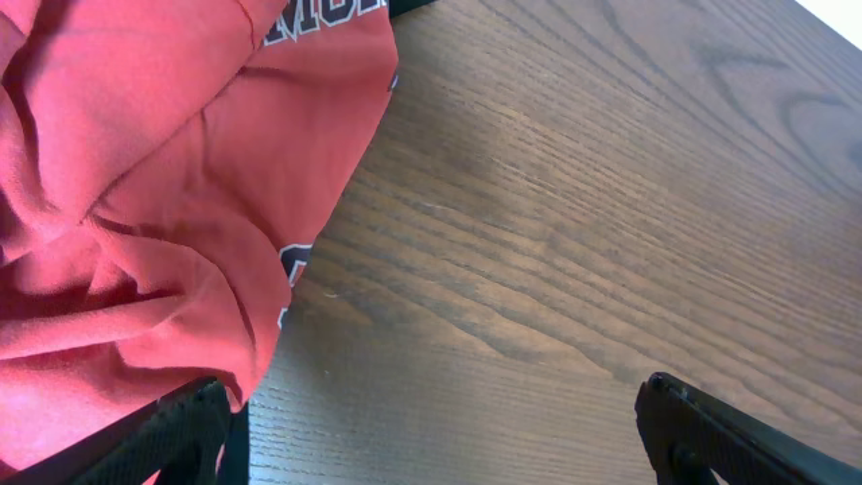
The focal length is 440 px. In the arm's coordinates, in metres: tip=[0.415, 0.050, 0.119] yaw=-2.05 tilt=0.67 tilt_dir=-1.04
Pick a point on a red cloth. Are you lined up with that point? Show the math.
Red cloth: pixel (186, 134)
Going straight down, the gripper lands at: (330, 335)
Error right in the picture ≈ -0.062 m
Error up in the picture ≈ 0.078 m
Picture right, in the arm's axes = (cos(yaw), sin(yaw)) = (cos(-2.05), sin(-2.05)) = (-0.461, -0.887)
Picture up, in the arm's axes = (-sin(yaw), cos(yaw)) = (0.887, -0.461)
Move = error right × picture right + error up × picture up = -0.062 × (-0.461, -0.887) + 0.078 × (0.887, -0.461) = (0.098, 0.019) m
Goal = tip + move = (0.415, 0.050) + (0.098, 0.019) = (0.513, 0.069) m
Length of the move = √(0.098² + 0.019²) = 0.100 m
Lined up (within 0.02 m)? 0.100 ≥ 0.02, so no
